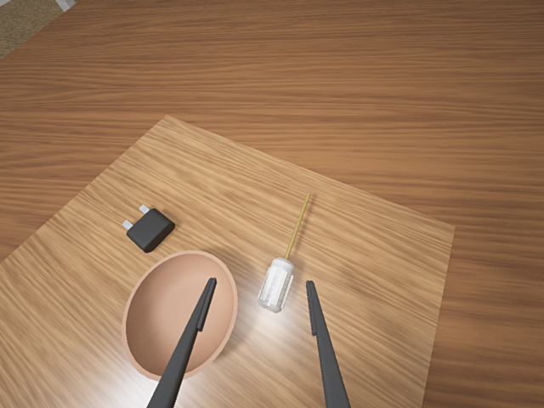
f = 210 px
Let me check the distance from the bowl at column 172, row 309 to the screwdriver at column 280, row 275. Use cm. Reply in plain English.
approx 9.9 cm

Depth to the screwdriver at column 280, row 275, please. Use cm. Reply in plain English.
16.8 cm or so.

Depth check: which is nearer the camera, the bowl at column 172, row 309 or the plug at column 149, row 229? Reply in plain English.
The closer one is the bowl.

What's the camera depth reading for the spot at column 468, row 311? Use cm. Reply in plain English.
The depth is 16.6 cm.

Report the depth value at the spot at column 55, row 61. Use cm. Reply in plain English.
Approximately 43.0 cm.

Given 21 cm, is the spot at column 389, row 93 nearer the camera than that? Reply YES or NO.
NO.

